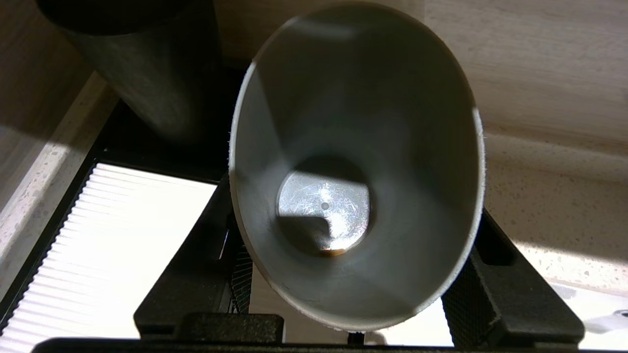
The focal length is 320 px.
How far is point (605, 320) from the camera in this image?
1.119ft

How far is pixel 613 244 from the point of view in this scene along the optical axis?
0.925 feet

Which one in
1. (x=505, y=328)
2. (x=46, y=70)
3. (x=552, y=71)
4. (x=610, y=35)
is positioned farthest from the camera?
(x=46, y=70)

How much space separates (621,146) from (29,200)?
48.1 cm

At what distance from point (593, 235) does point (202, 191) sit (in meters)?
0.341

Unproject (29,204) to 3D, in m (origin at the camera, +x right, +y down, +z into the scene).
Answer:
(-0.215, 0.017, 0.239)

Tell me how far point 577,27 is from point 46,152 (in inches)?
15.25

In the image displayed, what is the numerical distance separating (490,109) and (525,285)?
221 millimetres

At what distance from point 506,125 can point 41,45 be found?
37.6 cm

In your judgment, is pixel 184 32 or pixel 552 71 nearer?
pixel 184 32

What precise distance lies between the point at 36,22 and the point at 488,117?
0.358 meters

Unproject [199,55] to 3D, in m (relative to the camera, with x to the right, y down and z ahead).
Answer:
(-0.060, -0.067, 0.168)

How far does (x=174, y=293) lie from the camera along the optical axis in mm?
76

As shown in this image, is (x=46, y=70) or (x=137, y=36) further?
(x=46, y=70)

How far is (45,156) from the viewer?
0.831ft

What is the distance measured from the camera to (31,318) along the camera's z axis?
184 millimetres

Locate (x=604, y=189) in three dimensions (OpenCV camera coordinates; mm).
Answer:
(278, 7, 300)

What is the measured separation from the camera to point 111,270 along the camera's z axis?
196mm

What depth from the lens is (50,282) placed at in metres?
0.193

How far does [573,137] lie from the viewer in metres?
0.267

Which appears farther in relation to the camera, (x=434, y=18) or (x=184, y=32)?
(x=434, y=18)

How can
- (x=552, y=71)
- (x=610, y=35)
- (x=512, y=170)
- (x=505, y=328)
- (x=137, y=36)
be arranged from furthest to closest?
(x=512, y=170) → (x=552, y=71) → (x=610, y=35) → (x=137, y=36) → (x=505, y=328)

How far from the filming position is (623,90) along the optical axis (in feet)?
0.717
